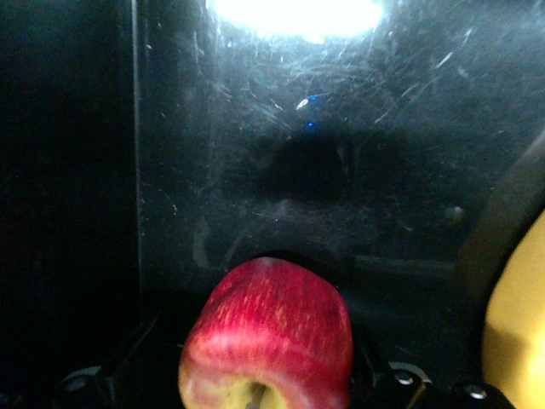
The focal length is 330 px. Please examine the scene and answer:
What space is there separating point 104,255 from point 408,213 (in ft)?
0.458

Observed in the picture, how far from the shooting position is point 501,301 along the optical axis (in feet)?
0.468

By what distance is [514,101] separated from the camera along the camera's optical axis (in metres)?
0.128

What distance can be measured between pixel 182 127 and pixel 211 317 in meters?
0.083

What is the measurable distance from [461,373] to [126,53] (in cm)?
22.7

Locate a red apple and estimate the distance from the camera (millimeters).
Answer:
(268,336), 110 millimeters

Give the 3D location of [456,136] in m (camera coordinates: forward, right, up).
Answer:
(0.135, 0.075, 0.029)

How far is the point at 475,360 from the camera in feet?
0.564

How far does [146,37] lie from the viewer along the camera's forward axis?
0.136 metres

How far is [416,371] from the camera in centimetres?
17.7

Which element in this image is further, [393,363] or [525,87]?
[393,363]

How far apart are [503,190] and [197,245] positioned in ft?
0.470

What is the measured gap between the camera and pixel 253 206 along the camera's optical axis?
15.7cm

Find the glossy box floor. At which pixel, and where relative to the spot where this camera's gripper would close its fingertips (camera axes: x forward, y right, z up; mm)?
(341,152), offset (-21, 39, 86)

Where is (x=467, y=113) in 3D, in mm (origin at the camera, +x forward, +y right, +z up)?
(131, 77, 38)

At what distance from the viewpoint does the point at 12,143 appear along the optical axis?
9.9cm

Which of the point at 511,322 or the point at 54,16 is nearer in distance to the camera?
the point at 54,16

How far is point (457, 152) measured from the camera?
0.450 ft

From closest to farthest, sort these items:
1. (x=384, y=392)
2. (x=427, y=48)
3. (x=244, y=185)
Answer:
1. (x=384, y=392)
2. (x=427, y=48)
3. (x=244, y=185)
